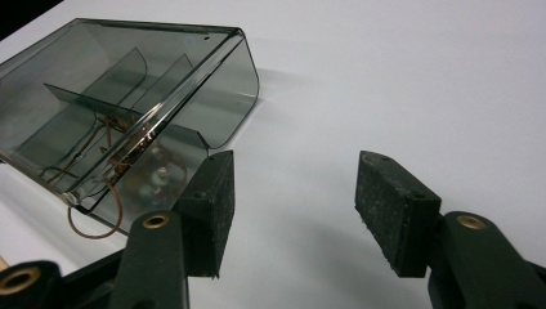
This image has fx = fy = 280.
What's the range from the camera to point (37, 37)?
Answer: 39.3 centimetres
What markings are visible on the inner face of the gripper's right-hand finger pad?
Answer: The pad is marked with small, pale specks.
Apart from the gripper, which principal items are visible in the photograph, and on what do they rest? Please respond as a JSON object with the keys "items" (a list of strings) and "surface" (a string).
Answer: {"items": ["transparent, smoky-tinted box with dividers", "brown cord-like strands"], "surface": "white surface"}
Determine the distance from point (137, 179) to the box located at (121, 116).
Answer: 8.5 centimetres
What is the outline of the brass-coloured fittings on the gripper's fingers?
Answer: The fittings are round.
